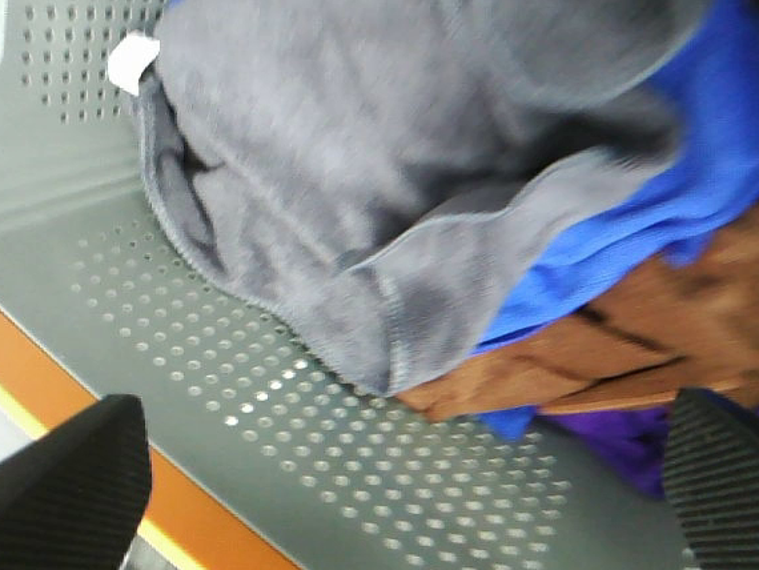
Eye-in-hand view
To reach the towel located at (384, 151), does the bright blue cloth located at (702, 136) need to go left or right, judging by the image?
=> left
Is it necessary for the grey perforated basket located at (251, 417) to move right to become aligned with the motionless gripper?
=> yes
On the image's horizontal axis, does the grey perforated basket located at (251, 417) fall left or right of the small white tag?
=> right
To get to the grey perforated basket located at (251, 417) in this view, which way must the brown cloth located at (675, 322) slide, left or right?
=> left
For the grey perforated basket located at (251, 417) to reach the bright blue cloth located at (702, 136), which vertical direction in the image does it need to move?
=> up
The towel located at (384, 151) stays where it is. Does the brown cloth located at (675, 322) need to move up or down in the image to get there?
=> up
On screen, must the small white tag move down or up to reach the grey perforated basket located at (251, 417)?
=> down
